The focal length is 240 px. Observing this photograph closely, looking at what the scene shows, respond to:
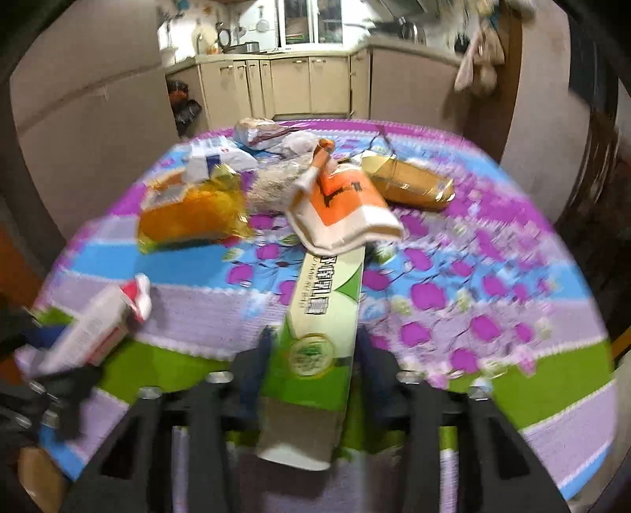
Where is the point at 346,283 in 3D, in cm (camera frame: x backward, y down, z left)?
(-12.1, 0.7, -1.5)

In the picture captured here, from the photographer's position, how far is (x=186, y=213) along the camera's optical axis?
15.0cm

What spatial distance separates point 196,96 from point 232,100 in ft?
1.150

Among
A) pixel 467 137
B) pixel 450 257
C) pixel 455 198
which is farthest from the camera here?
pixel 467 137

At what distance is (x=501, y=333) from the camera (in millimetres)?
121

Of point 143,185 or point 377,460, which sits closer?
point 377,460

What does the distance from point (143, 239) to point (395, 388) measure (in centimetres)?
19.4

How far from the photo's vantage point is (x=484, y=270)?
0.156 m

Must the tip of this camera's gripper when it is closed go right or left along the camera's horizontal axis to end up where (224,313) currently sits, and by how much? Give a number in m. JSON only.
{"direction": "left", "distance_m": 0.060}

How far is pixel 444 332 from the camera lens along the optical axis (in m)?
0.128

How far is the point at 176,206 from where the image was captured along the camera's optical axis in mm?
148

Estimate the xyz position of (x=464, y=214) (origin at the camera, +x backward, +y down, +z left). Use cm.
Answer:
(-20.1, -5.4, -14.6)

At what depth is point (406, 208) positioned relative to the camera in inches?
8.15

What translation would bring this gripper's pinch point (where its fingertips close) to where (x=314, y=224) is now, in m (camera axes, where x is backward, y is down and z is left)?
(-0.010, -0.062, 0.001)

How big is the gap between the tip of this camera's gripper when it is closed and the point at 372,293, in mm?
46

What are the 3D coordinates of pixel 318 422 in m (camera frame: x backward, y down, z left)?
(-0.086, 0.063, -0.001)

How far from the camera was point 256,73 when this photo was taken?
4.814ft

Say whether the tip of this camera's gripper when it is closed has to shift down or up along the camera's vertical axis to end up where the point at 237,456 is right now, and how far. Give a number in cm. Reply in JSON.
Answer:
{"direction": "down", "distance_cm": 5.5}

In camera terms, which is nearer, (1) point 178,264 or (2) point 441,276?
(2) point 441,276

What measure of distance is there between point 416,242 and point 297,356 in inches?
5.19

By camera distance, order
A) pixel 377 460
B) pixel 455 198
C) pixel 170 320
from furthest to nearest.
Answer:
pixel 455 198 > pixel 170 320 > pixel 377 460

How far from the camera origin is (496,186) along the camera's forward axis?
0.241 meters

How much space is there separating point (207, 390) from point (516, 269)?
0.226m

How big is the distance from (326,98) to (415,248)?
2.599 meters

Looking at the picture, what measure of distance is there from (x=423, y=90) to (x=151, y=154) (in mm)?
1142

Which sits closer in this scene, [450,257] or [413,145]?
[450,257]

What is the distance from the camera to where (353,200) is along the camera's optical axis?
0.143m
